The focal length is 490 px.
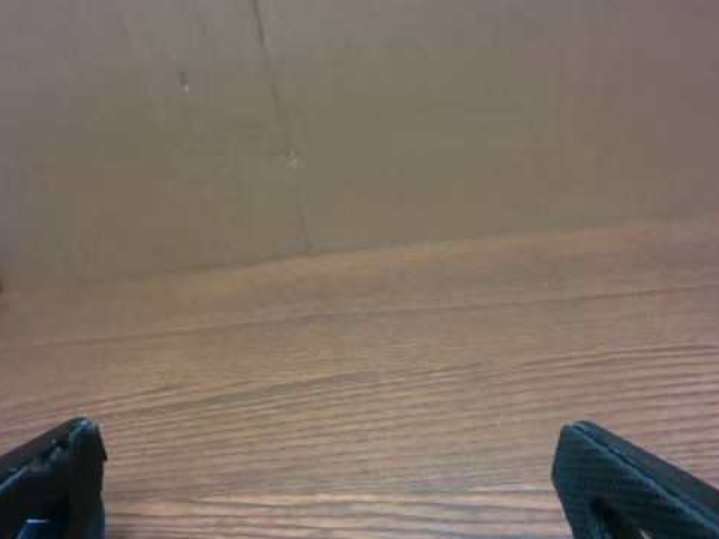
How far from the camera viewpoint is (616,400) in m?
0.349

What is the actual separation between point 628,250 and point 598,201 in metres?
0.086

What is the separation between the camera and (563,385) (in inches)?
14.54

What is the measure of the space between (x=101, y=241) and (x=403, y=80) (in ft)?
1.476

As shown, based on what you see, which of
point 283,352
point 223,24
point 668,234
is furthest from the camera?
point 668,234

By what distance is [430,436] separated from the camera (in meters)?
0.341

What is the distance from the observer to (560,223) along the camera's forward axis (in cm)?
61.5

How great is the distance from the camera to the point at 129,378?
452mm

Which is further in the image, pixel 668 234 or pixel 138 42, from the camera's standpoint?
pixel 668 234

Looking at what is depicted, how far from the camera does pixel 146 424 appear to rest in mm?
389

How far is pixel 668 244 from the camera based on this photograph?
542 millimetres

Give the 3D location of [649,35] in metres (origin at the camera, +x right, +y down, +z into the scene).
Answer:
(0.298, -0.242, 0.516)

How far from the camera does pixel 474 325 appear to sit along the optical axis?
1.491 ft

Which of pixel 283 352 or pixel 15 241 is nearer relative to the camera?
pixel 283 352

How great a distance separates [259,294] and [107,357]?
177 millimetres

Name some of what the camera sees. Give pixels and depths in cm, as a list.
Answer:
- brown cardboard wall (453, 105): 55.2 cm

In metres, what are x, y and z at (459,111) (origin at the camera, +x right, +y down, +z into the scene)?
(0.112, -0.179, 0.556)

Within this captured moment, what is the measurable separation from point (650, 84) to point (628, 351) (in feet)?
1.039
